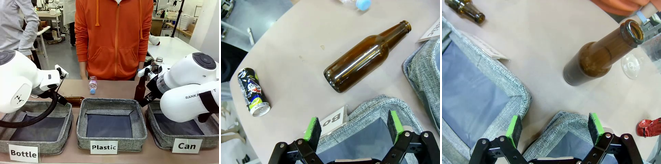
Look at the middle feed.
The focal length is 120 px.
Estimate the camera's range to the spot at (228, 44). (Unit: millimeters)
523

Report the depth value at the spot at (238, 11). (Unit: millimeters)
1864

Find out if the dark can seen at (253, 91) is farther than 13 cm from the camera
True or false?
true

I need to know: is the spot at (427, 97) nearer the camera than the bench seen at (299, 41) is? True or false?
true

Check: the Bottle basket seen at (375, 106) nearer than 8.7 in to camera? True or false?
true

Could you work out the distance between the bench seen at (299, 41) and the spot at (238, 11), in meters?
2.954

